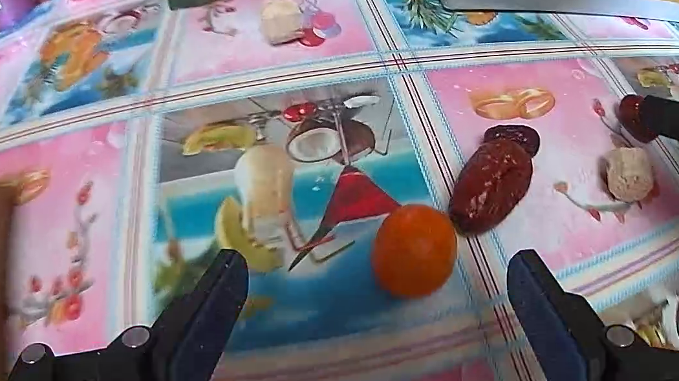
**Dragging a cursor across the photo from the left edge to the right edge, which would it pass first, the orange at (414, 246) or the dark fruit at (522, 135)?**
the orange

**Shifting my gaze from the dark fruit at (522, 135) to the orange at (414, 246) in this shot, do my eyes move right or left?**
left

